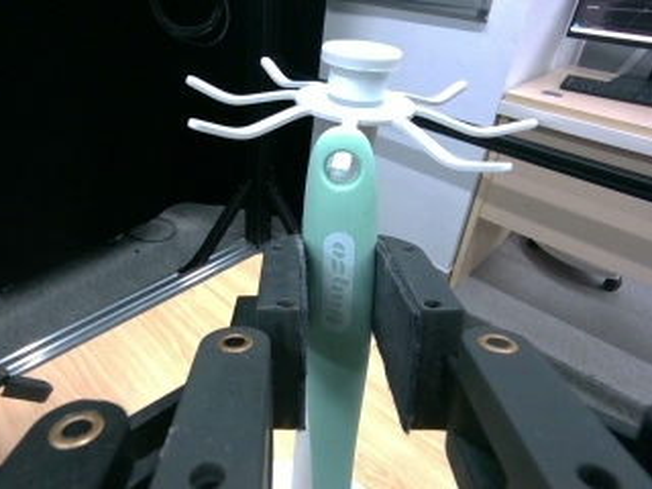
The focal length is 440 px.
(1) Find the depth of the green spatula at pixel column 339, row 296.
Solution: 10cm
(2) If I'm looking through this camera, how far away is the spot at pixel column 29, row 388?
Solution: 41cm
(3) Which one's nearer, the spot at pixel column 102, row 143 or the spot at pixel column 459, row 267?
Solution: the spot at pixel column 102, row 143
